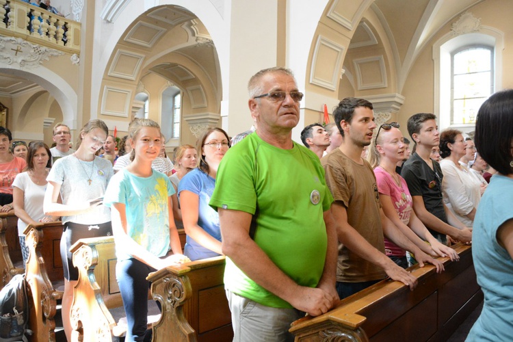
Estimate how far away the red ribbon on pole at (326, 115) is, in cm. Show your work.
Opposite edges: (325, 103), (325, 124)
Physical span ≈ 27.8 cm
Span in pixels = 124 - 103 = 21 px
Focal length ≈ 400 px
Depth = focal length × physical span / span in pixels = 400 × 27.8 / 21 = 529.5 cm
